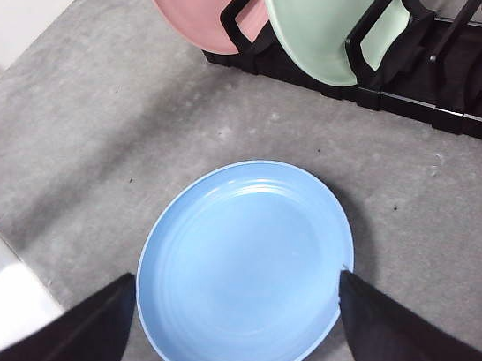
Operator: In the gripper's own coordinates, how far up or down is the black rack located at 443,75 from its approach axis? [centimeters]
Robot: The gripper's vertical error to the black rack located at 443,75, expressed in its own frame, is 4.0 centimeters up.
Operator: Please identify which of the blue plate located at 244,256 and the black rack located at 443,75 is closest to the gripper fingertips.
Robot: Between the blue plate located at 244,256 and the black rack, the end effector is closest to the blue plate.
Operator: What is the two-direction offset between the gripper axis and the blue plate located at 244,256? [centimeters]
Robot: The sideways and vertical offset from the gripper's axis to the blue plate located at 244,256 is 0.8 centimeters right and 11.5 centimeters down.
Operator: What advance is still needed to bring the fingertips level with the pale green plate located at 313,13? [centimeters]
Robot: In the pointing direction, the distance still to close between the jaws and the pale green plate located at 313,13 is 29.3 centimeters.
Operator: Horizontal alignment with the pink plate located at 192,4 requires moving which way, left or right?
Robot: With respect to the fingers, the pink plate located at 192,4 is located on the left.
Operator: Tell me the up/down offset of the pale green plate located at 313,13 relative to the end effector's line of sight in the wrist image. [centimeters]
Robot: To line the gripper up with the pale green plate located at 313,13 in its own frame, it must move 9.0 centimeters up.
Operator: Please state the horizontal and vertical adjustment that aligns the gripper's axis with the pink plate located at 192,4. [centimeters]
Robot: Aligning the claw with the pink plate located at 192,4 in the gripper's frame takes 5.2 centimeters left and 10.5 centimeters up.
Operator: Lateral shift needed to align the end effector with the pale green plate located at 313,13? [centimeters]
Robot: The TCP must translate sideways to align with the pale green plate located at 313,13, by 7.1 centimeters right.
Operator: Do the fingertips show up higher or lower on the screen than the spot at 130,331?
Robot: In the camera image, the fingertips appear higher than the spot at 130,331.
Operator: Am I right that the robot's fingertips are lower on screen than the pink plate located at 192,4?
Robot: Yes.
